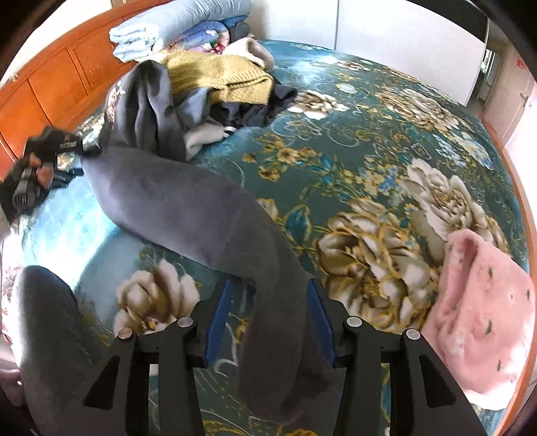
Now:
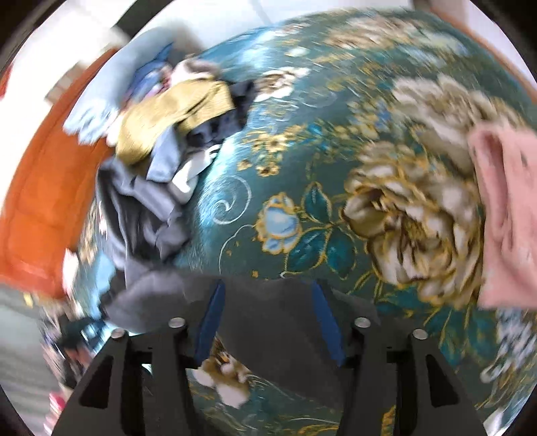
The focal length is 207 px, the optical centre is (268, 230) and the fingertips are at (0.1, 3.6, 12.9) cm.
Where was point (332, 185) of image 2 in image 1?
[318, 216]
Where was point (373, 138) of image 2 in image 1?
[371, 195]
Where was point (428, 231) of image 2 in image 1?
[382, 292]
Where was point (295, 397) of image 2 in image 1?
[207, 388]
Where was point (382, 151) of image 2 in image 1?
[374, 210]
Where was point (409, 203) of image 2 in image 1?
[376, 262]
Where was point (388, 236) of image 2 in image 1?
[347, 280]
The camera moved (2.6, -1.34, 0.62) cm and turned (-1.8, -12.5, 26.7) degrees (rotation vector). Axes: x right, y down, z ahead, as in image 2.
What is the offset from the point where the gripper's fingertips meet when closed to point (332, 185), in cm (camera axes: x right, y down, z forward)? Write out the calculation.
Same point in image 1: (318, 216)
Lens distortion: too large to triangulate
Depth ≈ 25.9 cm
Right of the camera ≈ 8.5 cm
Down from the camera ≈ -6.0 cm
From the fingertips = (right, down, depth) − fingertips = (8.5, -6.0, 25.9) − (0.1, 3.6, 12.9) = (8.4, -9.6, 13.0) cm
Is that point where the fingertips would close? no
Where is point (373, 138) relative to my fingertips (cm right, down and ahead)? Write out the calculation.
Same point in image 1: (371, 195)
Lens distortion: too large to triangulate
Depth ≈ 25.1 cm
Right of the camera ≈ 15.3 cm
Down from the camera ≈ -13.5 cm
From the fingertips = (right, down, depth) − fingertips = (15.3, -13.5, 25.1) − (0.1, 3.6, 12.9) = (15.2, -17.1, 12.2) cm
Is that point where the fingertips would close? no
